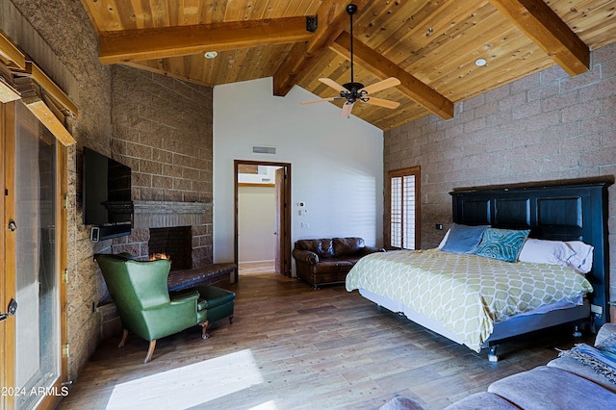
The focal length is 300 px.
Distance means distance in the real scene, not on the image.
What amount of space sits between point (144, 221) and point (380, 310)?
348cm

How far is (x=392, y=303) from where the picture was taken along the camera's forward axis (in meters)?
3.73

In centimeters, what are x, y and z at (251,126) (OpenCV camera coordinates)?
(-111, -154, 599)

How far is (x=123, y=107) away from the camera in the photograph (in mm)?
3889

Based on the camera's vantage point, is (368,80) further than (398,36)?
Yes

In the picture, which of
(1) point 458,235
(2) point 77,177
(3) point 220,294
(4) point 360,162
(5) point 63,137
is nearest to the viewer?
(5) point 63,137

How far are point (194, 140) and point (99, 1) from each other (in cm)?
251

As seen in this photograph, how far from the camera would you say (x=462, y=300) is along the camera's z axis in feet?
8.91

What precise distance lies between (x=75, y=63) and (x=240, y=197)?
516cm

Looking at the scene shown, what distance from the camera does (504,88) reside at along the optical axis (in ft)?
14.6

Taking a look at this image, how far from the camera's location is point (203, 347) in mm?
3109

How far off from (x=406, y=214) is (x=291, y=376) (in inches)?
186

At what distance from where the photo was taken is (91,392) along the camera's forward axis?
236 cm

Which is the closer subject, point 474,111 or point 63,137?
point 63,137

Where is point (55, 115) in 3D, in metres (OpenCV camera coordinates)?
(-1.65, -0.58, 1.98)

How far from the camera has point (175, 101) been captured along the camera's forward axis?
4766mm

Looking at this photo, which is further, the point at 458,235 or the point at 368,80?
the point at 368,80

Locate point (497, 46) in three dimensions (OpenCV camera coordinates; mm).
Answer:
(2374, -1987, 3818)

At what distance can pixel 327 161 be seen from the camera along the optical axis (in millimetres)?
6594

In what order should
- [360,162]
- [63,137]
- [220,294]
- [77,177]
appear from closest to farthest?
[63,137], [77,177], [220,294], [360,162]

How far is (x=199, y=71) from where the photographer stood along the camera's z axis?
4.94 meters

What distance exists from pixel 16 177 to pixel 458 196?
17.9 ft

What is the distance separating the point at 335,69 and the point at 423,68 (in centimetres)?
146
